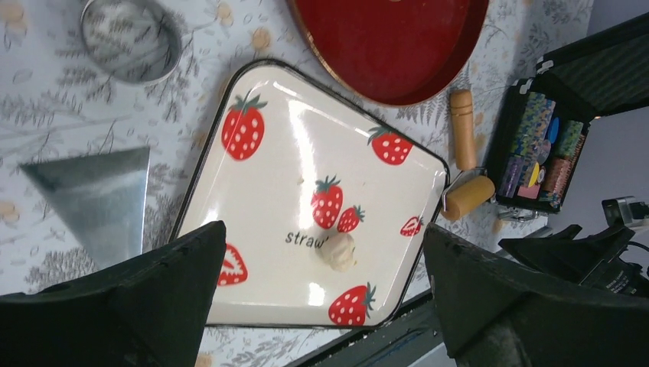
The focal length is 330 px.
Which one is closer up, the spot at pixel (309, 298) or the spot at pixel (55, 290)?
spot at pixel (55, 290)
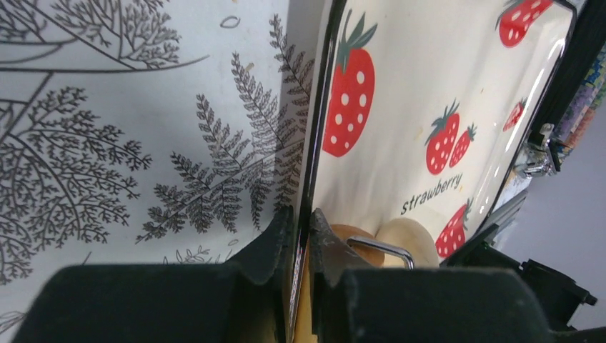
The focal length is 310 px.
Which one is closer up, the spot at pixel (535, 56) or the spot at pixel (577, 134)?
spot at pixel (535, 56)
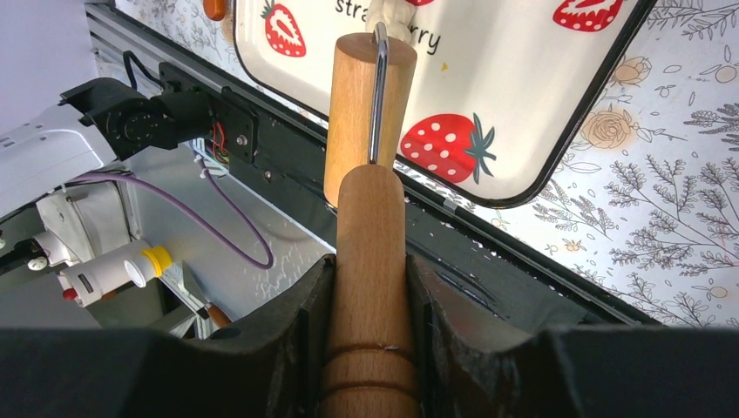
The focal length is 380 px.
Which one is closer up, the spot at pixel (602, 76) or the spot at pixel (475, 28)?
spot at pixel (602, 76)
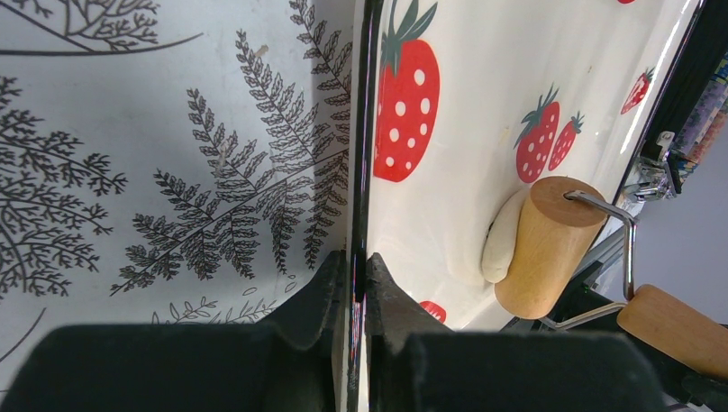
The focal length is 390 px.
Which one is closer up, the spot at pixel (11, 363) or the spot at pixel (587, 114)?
spot at pixel (11, 363)
